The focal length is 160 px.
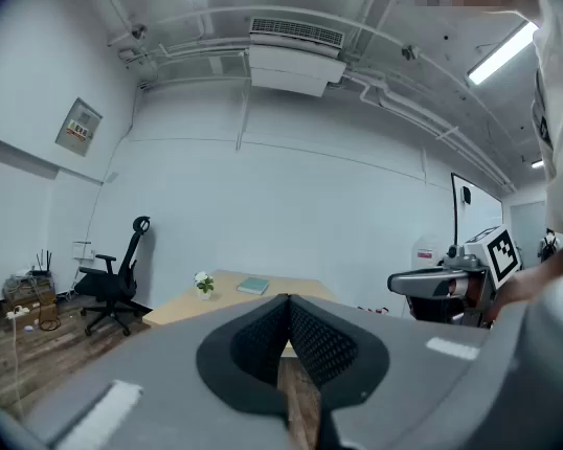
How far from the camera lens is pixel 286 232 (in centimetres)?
153.2

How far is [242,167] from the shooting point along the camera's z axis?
154.4 cm

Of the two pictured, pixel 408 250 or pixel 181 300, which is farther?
pixel 408 250

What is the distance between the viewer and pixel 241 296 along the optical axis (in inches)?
34.46

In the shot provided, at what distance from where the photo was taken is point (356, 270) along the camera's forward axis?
1.56 metres

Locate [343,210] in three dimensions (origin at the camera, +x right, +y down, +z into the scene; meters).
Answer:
(0.658, -0.149, 1.595)

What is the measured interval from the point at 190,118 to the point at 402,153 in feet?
9.09

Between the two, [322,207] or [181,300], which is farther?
[322,207]

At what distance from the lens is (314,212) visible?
5.142 ft

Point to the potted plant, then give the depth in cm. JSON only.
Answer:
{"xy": [204, 285], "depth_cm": 72.9}

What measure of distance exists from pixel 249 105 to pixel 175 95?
1079 millimetres

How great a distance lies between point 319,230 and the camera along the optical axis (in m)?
1.56

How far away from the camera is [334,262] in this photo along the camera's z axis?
1.55 metres

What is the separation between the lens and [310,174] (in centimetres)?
159.5

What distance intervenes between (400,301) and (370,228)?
3.478 ft

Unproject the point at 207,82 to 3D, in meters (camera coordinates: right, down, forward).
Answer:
(-0.995, -1.895, 1.552)

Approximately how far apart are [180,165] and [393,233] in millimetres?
2549
